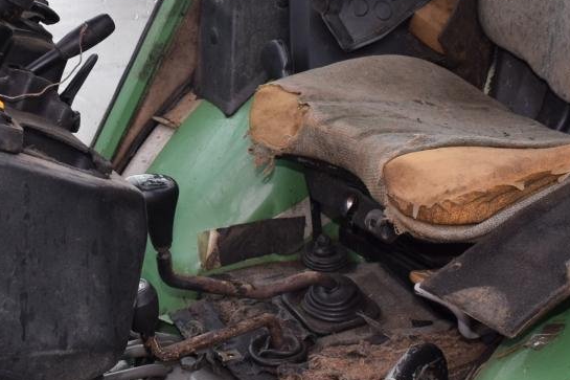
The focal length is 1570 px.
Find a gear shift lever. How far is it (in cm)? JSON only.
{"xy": [166, 231], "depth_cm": 209.1}
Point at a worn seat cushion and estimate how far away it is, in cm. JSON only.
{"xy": [419, 136], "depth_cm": 207.7}
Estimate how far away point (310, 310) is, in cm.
225.1
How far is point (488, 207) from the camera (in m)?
1.92
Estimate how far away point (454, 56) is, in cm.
268.4
